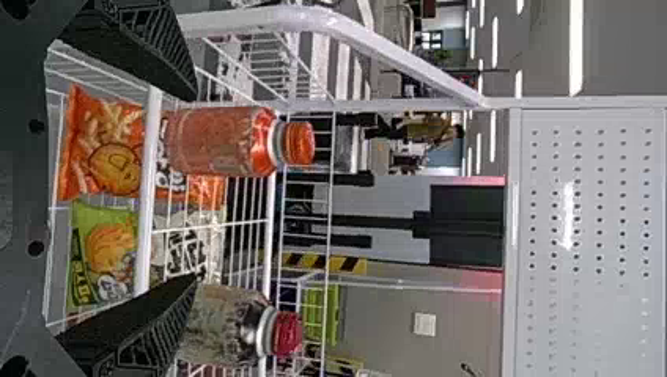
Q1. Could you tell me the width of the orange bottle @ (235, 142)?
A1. Roughly 0.059 meters

